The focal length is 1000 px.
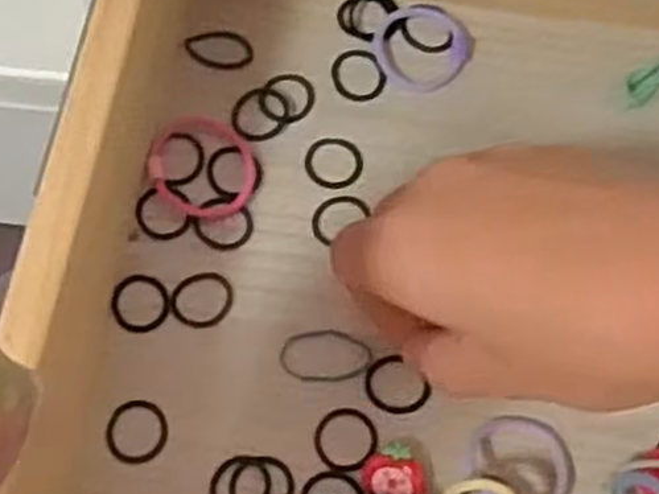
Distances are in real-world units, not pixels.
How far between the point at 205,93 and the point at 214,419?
12.3 centimetres

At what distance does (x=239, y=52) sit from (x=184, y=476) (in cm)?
16.1

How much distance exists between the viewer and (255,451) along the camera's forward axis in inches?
12.57

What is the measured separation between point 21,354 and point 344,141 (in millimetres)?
148

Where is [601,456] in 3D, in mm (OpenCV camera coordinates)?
(85, 66, 322)

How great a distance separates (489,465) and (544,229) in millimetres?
104

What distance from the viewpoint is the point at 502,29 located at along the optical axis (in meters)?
0.385

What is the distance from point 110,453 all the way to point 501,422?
12.6cm

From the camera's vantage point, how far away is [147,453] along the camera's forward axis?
317mm

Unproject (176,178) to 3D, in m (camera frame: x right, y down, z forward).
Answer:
(-0.055, -0.024, 0.354)

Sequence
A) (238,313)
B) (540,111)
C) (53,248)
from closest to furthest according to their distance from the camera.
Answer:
(53,248)
(238,313)
(540,111)

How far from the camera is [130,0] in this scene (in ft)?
1.020

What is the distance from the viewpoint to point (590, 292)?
0.796ft

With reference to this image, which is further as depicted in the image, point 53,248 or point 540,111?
point 540,111

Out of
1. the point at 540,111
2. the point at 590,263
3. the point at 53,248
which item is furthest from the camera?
the point at 540,111

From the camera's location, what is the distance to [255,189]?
1.161ft

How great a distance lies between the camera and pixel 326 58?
0.376 meters

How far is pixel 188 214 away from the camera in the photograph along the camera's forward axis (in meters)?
0.350

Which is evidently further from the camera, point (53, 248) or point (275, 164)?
point (275, 164)

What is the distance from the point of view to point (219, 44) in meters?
0.379

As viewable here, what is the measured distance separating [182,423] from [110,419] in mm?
24

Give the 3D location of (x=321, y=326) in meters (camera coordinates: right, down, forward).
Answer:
(-0.003, 0.027, 0.337)
